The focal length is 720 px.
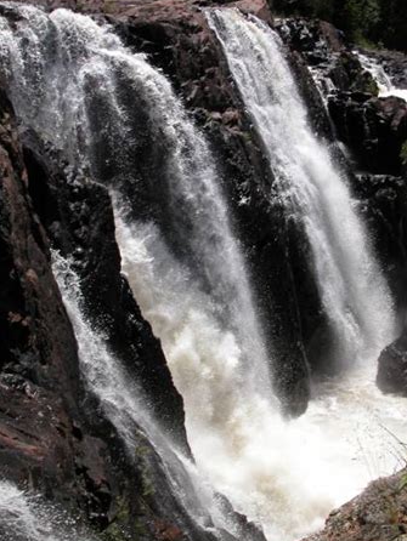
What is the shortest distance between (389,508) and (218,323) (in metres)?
9.58

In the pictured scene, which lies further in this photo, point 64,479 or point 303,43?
point 303,43

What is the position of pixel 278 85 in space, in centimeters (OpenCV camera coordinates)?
(192, -473, 1828)

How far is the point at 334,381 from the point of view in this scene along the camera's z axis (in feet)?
52.0

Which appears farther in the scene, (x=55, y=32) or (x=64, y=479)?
(x=55, y=32)

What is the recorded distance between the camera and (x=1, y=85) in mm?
8776

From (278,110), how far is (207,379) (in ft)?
26.1

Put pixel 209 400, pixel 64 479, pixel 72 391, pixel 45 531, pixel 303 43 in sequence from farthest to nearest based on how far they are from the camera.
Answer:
pixel 303 43, pixel 209 400, pixel 72 391, pixel 64 479, pixel 45 531

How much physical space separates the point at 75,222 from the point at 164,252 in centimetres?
360

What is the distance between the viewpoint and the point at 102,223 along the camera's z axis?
10.3 metres

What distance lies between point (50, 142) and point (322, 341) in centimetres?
816

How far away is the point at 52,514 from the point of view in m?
5.34

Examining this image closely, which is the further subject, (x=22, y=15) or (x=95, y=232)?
(x=22, y=15)

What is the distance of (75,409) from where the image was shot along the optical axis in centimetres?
768

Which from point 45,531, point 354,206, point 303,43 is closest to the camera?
point 45,531

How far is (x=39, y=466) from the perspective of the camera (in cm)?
586

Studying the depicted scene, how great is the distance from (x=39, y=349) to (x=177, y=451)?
3.85 metres

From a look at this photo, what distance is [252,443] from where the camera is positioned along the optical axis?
12.5 metres

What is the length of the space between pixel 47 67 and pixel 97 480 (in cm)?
948

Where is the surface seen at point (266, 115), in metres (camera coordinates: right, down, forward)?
(1.51, -3.70, 17.13)

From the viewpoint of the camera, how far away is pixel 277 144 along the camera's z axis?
17037 millimetres

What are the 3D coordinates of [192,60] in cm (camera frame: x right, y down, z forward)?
(-24, -459, 1565)

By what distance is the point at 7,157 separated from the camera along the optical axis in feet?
26.2
